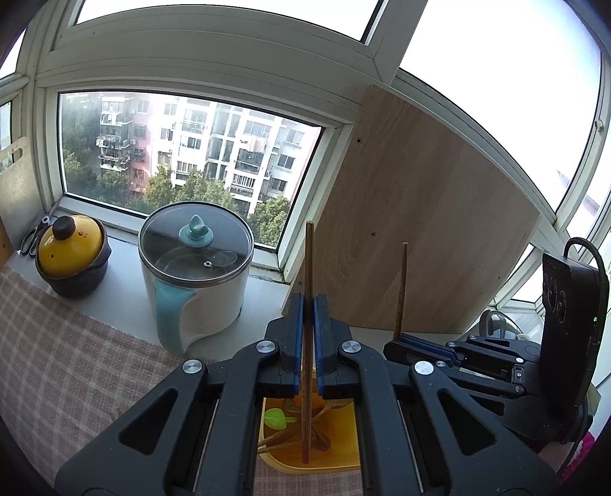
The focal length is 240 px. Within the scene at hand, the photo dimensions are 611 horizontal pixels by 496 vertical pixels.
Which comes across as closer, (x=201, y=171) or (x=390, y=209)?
(x=390, y=209)

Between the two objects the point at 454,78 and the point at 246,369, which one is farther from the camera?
the point at 454,78

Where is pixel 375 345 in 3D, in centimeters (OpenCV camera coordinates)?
(14.5, 21.7, 44.2)

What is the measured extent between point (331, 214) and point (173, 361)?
327 millimetres

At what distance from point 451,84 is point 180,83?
0.47 meters

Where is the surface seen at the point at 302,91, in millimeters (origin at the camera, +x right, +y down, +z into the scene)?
(-5, -199, 268)

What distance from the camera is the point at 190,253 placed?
0.890ft

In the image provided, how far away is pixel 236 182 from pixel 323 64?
267 millimetres

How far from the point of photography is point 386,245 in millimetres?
369

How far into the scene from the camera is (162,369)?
0.26m

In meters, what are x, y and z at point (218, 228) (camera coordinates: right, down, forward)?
(-0.128, -0.018, 0.326)

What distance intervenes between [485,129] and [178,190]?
0.66 meters

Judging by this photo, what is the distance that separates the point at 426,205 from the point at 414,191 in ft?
0.12

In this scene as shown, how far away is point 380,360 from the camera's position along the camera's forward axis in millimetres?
70

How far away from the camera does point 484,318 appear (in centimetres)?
39.0

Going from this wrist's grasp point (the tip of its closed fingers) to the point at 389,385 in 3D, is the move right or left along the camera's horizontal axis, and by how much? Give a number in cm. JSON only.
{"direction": "right", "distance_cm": 2.5}

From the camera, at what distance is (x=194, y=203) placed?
0.35 metres

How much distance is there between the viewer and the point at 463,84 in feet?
0.99

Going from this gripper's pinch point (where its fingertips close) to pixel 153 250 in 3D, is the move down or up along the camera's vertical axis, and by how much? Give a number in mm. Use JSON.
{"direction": "up", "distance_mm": 23}

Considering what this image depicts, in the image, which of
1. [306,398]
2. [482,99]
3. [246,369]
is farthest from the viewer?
[482,99]

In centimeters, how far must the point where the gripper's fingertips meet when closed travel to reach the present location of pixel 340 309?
32.4

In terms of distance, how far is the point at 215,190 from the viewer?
43.3 centimetres

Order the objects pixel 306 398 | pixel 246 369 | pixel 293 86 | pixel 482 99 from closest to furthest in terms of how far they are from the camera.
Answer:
pixel 246 369 → pixel 306 398 → pixel 293 86 → pixel 482 99

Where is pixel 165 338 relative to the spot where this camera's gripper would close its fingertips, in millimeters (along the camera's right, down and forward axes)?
(-171, 83, 99)

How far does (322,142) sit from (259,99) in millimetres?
125

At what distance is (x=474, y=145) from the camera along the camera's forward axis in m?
0.30
